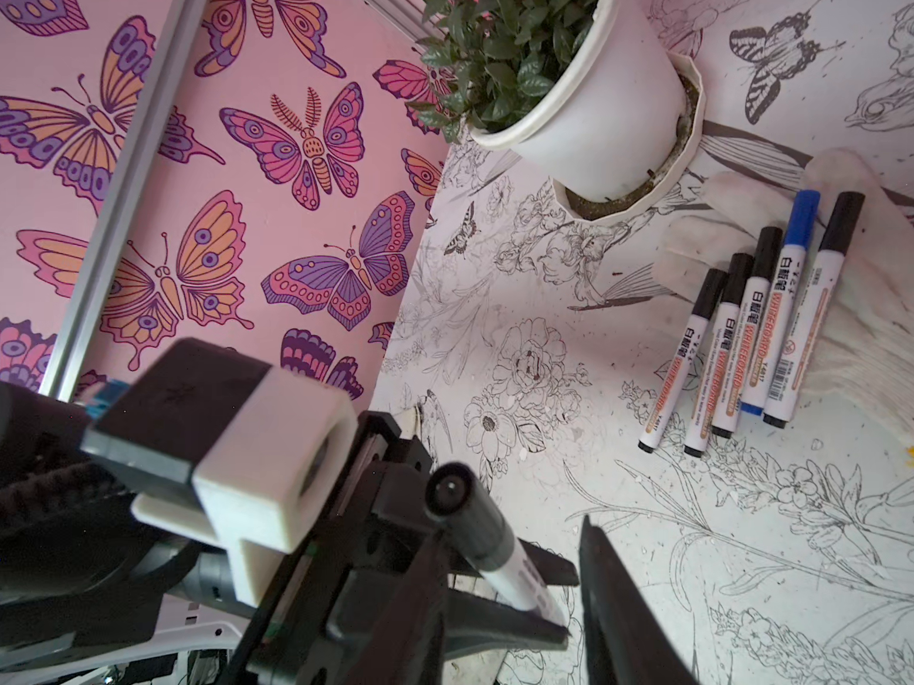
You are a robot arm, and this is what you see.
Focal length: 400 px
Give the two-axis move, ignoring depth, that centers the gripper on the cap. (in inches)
0.4 inches left and 0.4 inches up, then it's aligned.
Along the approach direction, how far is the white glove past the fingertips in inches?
Roughly 4.9 inches ahead of the tips.
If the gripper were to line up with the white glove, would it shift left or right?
Hmm, right.
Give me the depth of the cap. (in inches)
About 3.7 inches from the camera.
